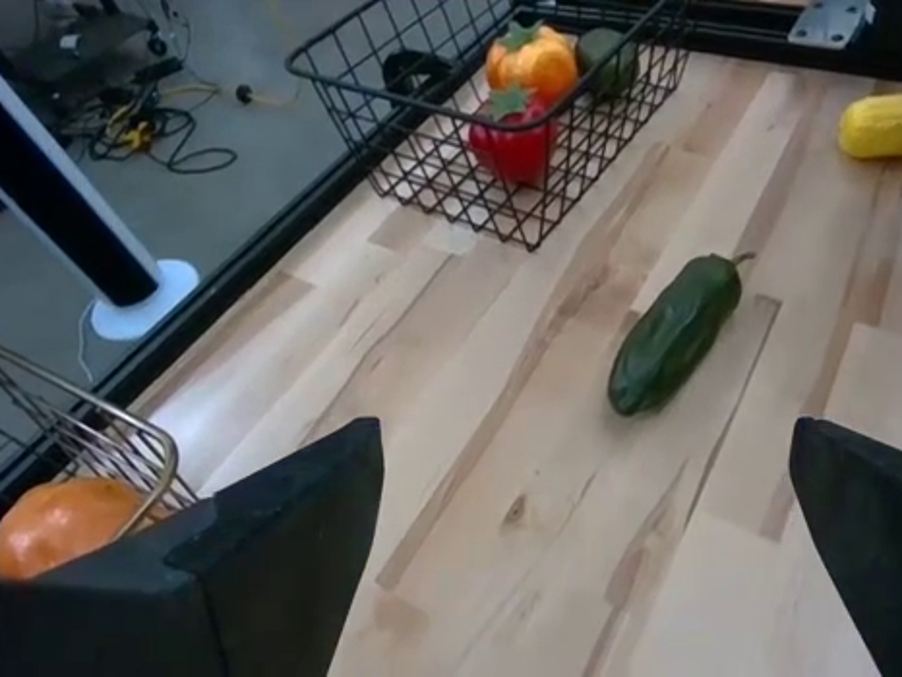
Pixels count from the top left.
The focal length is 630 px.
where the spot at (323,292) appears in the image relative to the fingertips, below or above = above
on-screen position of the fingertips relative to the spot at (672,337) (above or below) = below
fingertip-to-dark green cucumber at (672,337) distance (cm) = 26.0
